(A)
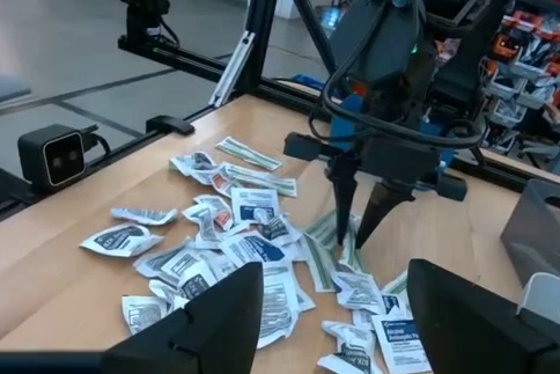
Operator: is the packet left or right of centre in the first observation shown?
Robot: left
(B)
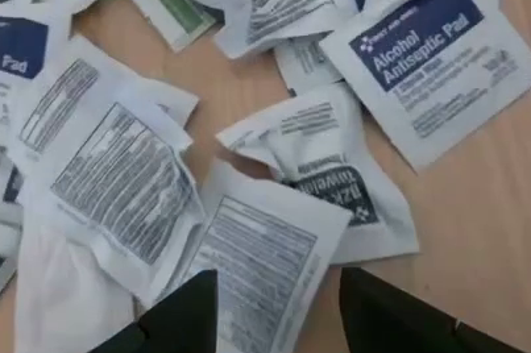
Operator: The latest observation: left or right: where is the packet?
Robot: right
